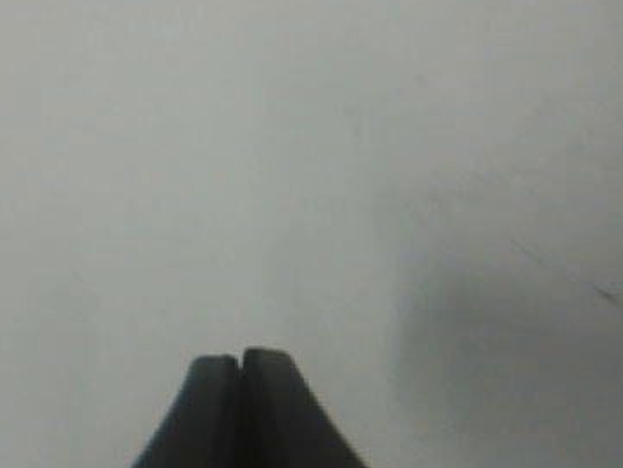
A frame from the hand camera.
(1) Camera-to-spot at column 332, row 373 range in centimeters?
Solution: Approx. 18.0cm.
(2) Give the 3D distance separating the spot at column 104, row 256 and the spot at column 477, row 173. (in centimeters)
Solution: Approx. 8.7cm.
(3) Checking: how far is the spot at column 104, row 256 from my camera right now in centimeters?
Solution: Approx. 20.0cm.
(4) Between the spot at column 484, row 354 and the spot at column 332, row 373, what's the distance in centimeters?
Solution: Approx. 3.1cm.
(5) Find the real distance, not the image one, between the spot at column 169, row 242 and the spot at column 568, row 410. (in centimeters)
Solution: Approx. 9.0cm.
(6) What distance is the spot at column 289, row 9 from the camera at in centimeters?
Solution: Approx. 19.1cm.
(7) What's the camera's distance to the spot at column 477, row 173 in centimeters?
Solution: Approx. 17.4cm.
